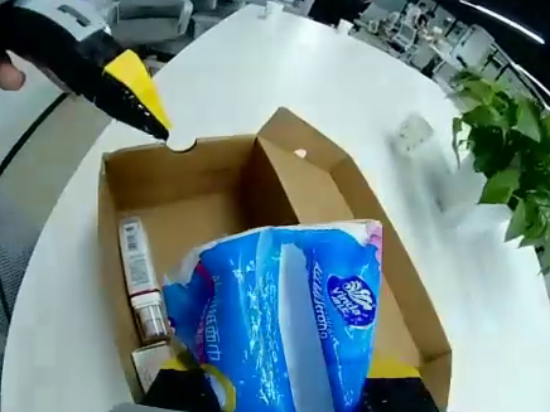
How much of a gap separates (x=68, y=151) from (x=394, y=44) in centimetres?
523.4

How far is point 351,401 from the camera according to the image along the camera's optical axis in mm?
60

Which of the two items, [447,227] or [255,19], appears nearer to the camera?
[447,227]

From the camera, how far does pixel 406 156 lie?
0.53m

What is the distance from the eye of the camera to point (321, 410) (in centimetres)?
5.9

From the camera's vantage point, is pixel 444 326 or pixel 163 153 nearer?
pixel 163 153

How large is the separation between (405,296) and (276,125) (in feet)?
0.81

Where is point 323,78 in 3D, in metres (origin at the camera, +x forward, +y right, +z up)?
(0.632, 0.121, 0.334)

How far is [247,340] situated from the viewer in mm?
66

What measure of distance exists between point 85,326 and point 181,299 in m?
0.19

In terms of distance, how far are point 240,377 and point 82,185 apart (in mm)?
314

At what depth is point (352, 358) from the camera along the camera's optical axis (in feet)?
0.22

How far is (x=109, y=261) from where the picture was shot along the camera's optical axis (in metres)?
0.17

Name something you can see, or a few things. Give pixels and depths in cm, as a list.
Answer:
- tissue pack (284,357): 6.6 cm
- box (397,306): 28.2 cm
- bottle (140,265): 21.1 cm

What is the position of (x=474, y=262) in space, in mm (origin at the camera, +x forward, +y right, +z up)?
(407, 390, -104)

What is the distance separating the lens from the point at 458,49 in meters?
3.80

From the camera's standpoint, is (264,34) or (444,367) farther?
(264,34)

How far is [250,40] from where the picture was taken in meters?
0.67
